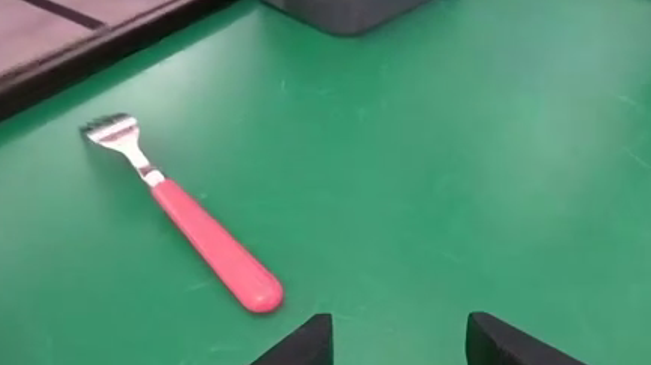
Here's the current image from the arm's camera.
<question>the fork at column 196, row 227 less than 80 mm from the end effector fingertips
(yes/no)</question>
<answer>no</answer>
